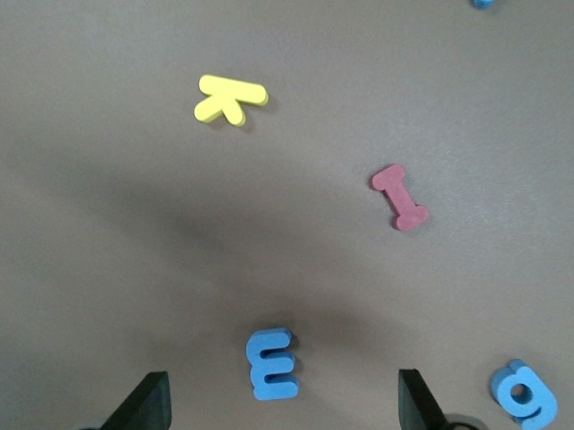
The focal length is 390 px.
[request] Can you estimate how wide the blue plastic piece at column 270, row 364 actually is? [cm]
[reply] 2.2
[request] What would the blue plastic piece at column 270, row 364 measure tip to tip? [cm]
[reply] 3.7
